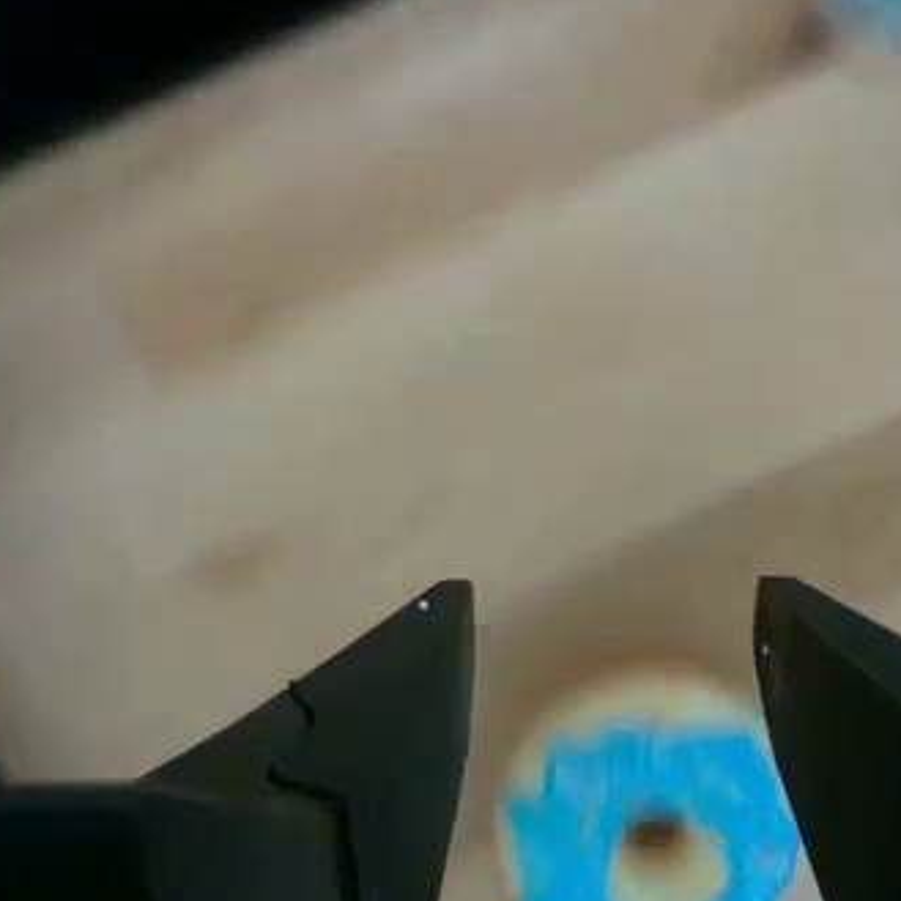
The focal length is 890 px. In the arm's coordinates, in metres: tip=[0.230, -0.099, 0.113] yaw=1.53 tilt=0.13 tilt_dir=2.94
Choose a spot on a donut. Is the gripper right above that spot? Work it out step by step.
Donut: pixel (650, 836)
Going straight down, the gripper lands at: (569, 437)
Offset right in the image ≈ 0.021 m
Offset up in the image ≈ -0.105 m
Image right, in the arm's axes = (cos(yaw), sin(yaw)) = (cos(1.53), sin(1.53)) = (0.041, 0.999)
Image up, in the arm's axes = (-sin(yaw), cos(yaw)) = (-0.999, 0.041)
Move = offset right × image right + offset up × image up = 0.021 × (0.041, 0.999) + (-0.105) × (-0.999, 0.041) = (0.106, 0.017) m
Goal = tip + move = (0.230, -0.099) + (0.106, 0.017) = (0.336, -0.082) m
Length of the move = √(0.106² + 0.017²) = 0.107 m
Lined up (within 0.02 m)? 0.107 ≥ 0.02, so no
